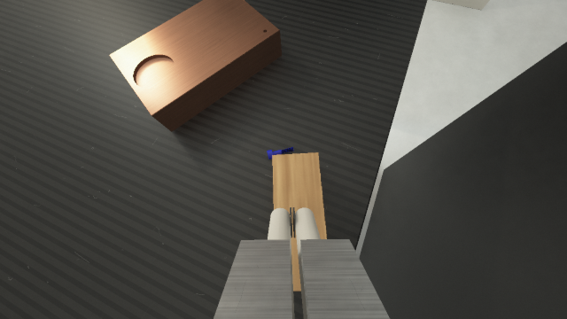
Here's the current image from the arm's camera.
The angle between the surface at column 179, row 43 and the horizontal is 0°.
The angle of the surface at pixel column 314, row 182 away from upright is 90°.
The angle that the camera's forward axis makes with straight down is 19°.
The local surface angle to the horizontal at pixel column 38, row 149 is 0°.
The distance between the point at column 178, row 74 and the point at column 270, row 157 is 0.155 m.
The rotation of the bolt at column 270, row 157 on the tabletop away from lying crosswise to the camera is 13°.
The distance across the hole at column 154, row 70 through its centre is 0.054 m.
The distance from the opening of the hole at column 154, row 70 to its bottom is 0.005 m.
